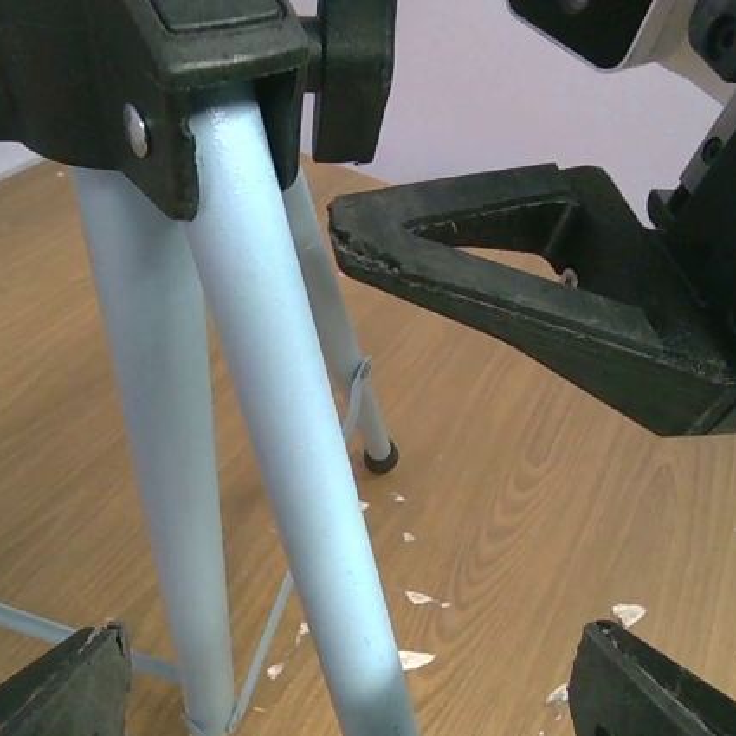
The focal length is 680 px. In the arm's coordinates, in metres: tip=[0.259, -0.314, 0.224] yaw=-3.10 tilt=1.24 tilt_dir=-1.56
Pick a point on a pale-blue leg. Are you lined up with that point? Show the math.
Pale-blue leg: pixel (243, 243)
Going straight down, the gripper lands at: (339, 709)
Offset right in the image: about -0.017 m
Offset up in the image: about 0.030 m
Image right, in the arm's axes = (cos(yaw), sin(yaw)) = (cos(-3.10), sin(-3.10)) = (-0.999, -0.042)
Image up, in the arm's axes = (-sin(yaw), cos(yaw)) = (0.042, -0.999)
Move = offset right * image right + offset up * image up = -0.017 * (-0.999, -0.042) + 0.030 * (0.042, -0.999) = (0.018, -0.029) m
New position = tip + move = (0.259, -0.314) + (0.018, -0.029) = (0.277, -0.343) m
Length of the move = sqrt(0.018^2 + (-0.029)^2) = 0.034 m
Lined up (within 0.02 m)? 0.034 >= 0.02, so no
